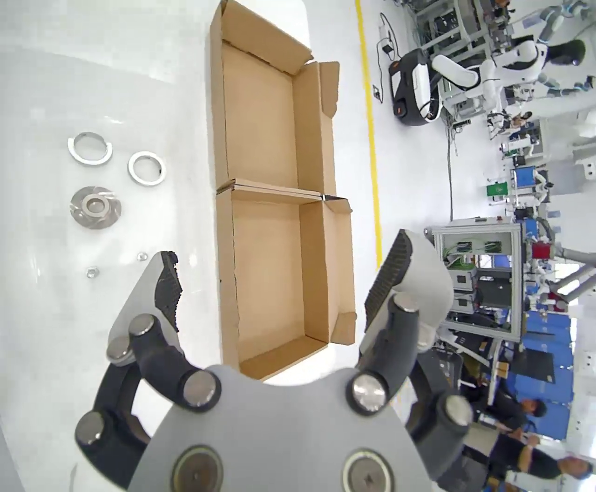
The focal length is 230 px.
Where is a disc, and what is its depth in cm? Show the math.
Position in the image: (97, 208)
Opposite edges: (95, 186), (95, 229)
Size in the image = 229 - 186 = 43 px
Real size ≈ 5.7 cm
Distance from the camera = focal length · real size / size in the image = 230 · 5.7 / 43 = 30.5 cm
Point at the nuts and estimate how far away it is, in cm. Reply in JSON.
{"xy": [92, 271], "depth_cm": 28.9}
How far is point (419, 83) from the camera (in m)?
2.152
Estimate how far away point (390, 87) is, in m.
2.359
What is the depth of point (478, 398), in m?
2.409
